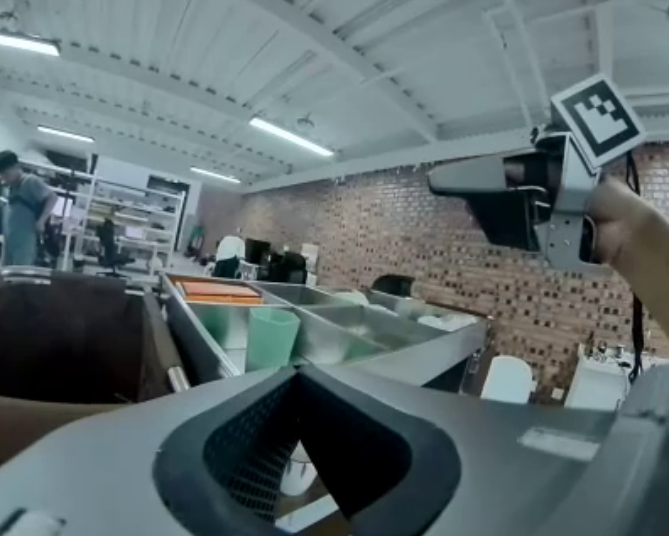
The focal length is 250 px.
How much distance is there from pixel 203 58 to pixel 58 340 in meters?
2.721

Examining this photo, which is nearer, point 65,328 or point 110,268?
point 65,328

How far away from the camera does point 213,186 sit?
4.261 m

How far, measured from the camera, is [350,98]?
237.1cm

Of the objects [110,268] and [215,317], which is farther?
[110,268]

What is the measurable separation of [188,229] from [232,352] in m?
4.649

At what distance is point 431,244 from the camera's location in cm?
275.2

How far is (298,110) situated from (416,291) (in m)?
2.517

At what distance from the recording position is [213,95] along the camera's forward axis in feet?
7.744

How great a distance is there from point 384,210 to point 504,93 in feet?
5.984

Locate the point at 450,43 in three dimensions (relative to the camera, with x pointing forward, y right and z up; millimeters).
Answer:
(1459, 969, 1631)

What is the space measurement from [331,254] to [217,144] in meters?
2.676

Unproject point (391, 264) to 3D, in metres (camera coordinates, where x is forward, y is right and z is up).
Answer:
(3.053, 0.668, 0.033)

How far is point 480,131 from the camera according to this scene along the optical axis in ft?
8.149

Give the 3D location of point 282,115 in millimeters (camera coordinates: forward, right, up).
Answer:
(2830, -604, 1932)

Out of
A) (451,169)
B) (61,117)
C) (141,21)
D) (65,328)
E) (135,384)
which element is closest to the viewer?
(451,169)

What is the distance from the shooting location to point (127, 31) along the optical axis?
3.967 feet

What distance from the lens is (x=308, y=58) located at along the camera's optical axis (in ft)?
5.875

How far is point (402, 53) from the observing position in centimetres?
165.3

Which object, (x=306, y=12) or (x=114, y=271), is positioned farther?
(x=114, y=271)

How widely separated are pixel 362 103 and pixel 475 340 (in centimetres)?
266.0

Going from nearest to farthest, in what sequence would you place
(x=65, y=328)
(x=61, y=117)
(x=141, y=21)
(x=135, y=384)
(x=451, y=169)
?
(x=451, y=169)
(x=65, y=328)
(x=135, y=384)
(x=141, y=21)
(x=61, y=117)

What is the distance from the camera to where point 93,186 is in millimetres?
3023
